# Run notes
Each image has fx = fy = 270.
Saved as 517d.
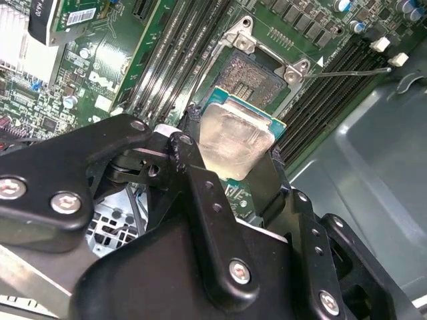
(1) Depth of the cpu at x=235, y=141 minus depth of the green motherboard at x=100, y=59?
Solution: around -59mm
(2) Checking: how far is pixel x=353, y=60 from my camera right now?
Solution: around 201mm
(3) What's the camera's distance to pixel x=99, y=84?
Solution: around 216mm
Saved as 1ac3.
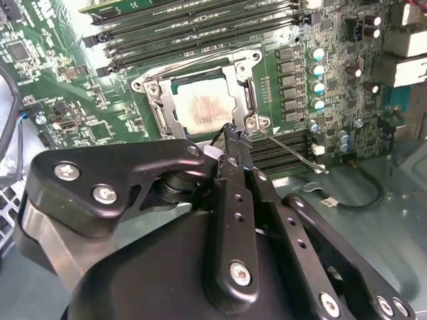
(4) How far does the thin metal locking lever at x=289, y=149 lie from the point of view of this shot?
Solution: around 240mm
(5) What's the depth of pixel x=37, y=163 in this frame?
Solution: around 67mm
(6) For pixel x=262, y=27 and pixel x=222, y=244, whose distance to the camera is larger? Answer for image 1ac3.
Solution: pixel x=262, y=27
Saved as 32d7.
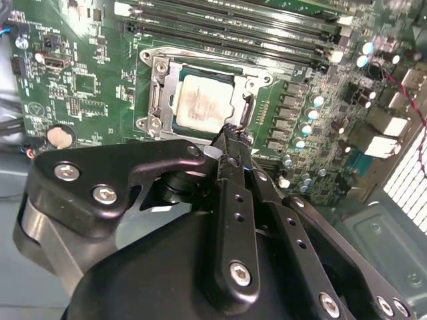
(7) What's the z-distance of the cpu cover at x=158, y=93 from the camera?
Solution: around 205mm
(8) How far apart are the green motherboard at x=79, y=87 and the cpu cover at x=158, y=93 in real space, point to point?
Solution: around 63mm
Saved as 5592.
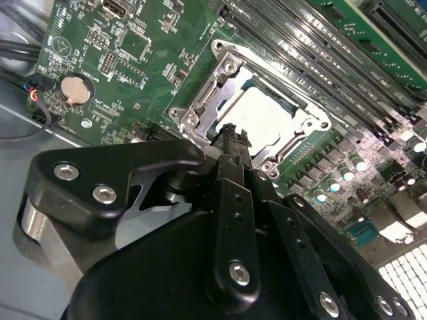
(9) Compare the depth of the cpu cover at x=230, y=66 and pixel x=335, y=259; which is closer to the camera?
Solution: pixel x=335, y=259
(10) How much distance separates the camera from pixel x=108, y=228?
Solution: around 69mm
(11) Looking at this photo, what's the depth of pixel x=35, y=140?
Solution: around 187mm
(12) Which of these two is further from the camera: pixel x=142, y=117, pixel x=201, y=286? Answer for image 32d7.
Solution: pixel x=142, y=117
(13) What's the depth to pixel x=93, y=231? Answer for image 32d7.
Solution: around 67mm
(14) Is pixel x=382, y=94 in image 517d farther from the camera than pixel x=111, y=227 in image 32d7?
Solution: yes
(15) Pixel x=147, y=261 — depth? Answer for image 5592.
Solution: around 62mm
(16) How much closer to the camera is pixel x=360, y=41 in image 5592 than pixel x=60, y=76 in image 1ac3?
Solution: 52mm
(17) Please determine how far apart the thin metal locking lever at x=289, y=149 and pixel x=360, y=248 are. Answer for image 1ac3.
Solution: around 97mm
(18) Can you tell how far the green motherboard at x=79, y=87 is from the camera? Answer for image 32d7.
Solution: around 206mm
